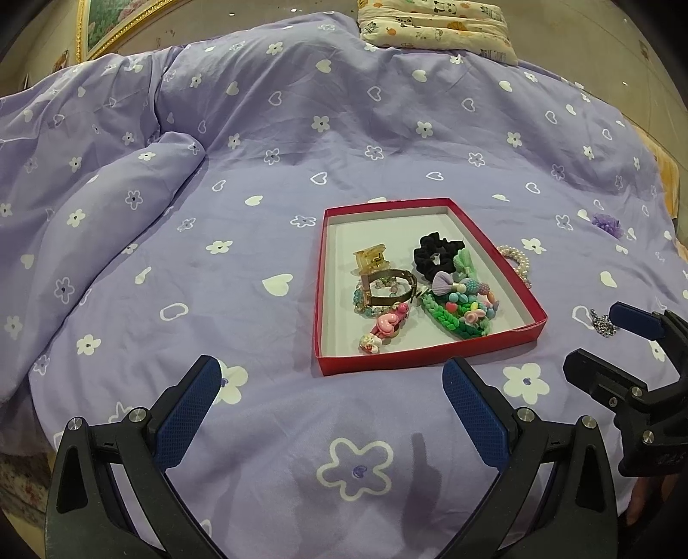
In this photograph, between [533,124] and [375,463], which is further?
[533,124]

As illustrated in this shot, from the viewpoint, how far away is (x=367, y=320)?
0.259 m

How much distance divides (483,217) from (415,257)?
0.195 meters

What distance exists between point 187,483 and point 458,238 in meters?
0.413

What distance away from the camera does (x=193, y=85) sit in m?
0.511

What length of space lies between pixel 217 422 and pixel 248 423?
0.099 feet

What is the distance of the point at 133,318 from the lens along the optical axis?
274mm

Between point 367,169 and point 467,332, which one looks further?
point 367,169

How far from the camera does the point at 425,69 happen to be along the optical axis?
1.514ft

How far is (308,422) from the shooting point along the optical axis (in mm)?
147

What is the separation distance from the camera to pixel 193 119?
0.576 metres

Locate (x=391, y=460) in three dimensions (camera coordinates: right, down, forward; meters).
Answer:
(0.033, 0.098, 0.120)

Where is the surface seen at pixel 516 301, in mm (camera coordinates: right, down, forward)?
(192, 19, 228)

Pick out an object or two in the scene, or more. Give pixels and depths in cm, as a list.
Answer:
- red tray (425, 360): 19.4 cm
- black scrunchie (437, 250): 30.9 cm

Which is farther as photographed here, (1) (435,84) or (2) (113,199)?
(1) (435,84)

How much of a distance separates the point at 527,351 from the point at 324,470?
19.8 cm

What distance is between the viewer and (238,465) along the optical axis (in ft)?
0.440

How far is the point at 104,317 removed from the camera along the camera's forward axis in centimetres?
27.6
